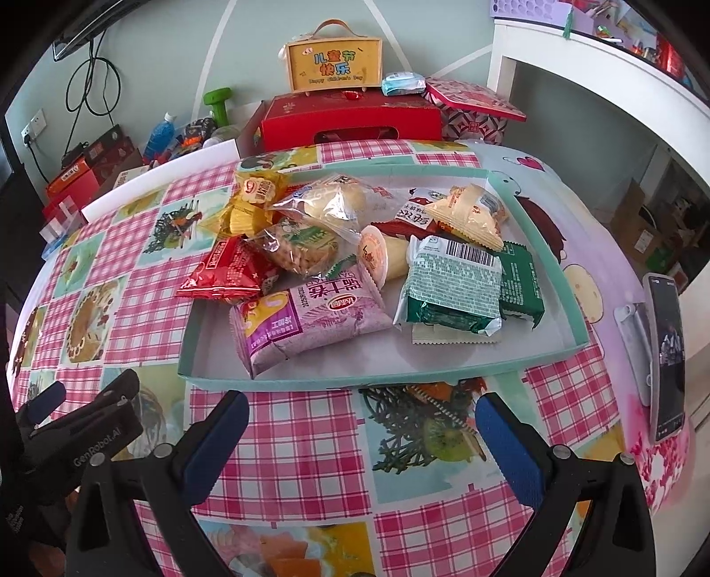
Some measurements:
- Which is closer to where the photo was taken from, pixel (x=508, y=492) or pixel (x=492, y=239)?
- Pixel (x=508, y=492)
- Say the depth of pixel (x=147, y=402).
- 167 millimeters
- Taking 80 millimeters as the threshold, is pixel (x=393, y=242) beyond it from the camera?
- Yes
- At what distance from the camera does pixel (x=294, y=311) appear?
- 162 millimeters
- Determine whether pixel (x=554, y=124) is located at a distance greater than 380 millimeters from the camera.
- Yes
